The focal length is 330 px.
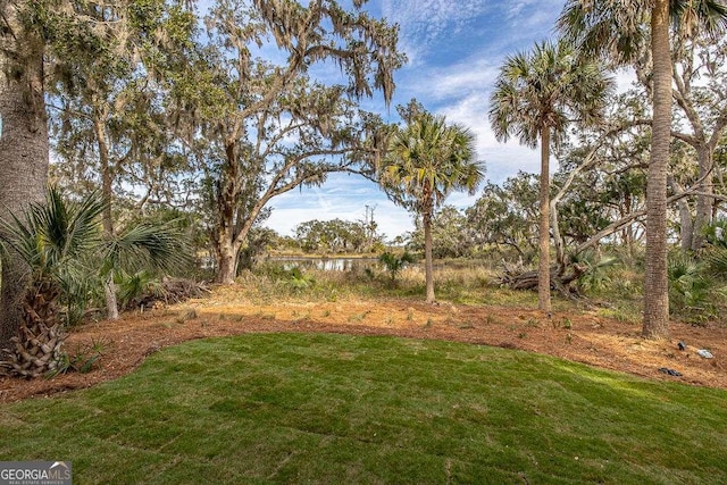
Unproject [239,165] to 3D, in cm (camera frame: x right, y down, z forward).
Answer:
(-502, -312, 1337)

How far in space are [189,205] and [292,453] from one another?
13.8 meters

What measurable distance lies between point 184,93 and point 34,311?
419 centimetres

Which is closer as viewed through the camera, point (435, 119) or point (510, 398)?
point (510, 398)

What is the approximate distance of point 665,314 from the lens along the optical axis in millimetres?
6121

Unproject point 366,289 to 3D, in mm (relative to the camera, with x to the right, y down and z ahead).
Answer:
(120, 1973, 14031)

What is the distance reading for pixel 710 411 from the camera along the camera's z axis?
3363mm

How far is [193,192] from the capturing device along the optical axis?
46.3 feet

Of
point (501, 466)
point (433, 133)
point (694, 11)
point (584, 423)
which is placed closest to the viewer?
point (501, 466)

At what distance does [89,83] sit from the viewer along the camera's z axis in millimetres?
6496

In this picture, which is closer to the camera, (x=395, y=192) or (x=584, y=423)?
(x=584, y=423)

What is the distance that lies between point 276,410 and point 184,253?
2658mm

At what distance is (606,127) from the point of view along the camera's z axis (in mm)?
12383

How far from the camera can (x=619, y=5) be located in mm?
6480

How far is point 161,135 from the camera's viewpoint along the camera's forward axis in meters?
9.68

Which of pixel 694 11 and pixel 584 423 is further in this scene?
pixel 694 11

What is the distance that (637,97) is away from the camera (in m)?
13.6

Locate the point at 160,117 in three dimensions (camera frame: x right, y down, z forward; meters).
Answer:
(-5.92, -3.65, 9.66)

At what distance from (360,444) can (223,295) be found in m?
9.74

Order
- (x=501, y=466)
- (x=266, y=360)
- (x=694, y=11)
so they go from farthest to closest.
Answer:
(x=694, y=11) > (x=266, y=360) > (x=501, y=466)

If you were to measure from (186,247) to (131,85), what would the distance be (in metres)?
3.27

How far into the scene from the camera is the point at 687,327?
748cm

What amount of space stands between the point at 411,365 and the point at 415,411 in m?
1.27
